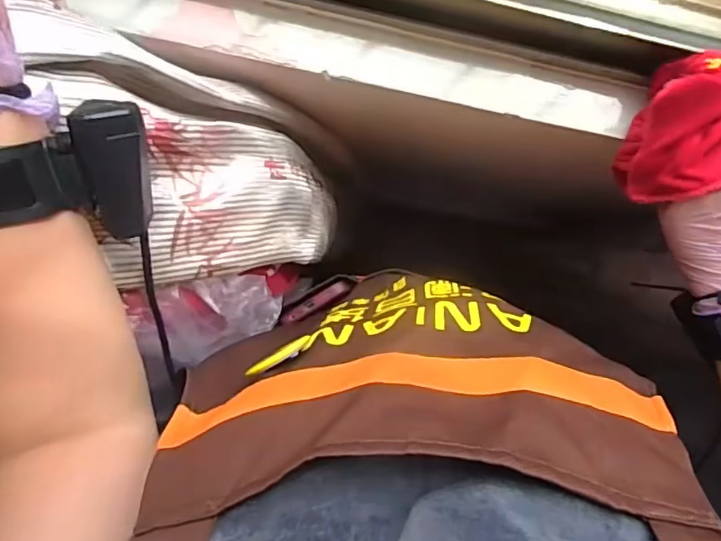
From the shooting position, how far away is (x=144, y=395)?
0.37 m

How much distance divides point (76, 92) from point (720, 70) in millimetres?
412

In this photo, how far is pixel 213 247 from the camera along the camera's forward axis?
1.414 ft

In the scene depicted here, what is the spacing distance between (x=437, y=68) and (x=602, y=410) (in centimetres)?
30.0

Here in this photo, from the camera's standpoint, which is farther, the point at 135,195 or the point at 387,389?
the point at 135,195

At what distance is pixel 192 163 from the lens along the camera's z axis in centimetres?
41.2

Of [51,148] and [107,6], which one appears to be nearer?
[51,148]

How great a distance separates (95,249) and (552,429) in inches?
10.57

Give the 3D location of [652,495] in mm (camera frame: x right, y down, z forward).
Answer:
(121, 93, 207)

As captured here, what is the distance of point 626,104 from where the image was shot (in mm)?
435

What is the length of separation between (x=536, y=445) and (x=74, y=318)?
0.824 feet

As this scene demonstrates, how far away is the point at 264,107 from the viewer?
0.48 metres

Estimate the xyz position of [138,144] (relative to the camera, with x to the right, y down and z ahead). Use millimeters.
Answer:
(-116, -66, 319)

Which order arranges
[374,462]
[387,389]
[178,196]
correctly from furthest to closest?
1. [178,196]
2. [387,389]
3. [374,462]

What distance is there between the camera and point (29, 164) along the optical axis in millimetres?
295

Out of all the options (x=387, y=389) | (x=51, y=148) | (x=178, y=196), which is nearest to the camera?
(x=387, y=389)

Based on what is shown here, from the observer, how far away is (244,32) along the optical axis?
16.92 inches

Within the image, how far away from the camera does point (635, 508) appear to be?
0.652ft

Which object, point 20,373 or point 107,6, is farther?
point 107,6

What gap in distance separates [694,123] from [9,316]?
43.9cm

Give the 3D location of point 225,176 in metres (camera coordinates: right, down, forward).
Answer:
(-0.097, -0.069, 0.434)

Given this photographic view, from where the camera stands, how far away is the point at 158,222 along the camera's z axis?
1.293ft

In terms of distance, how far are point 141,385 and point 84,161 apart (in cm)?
14.0
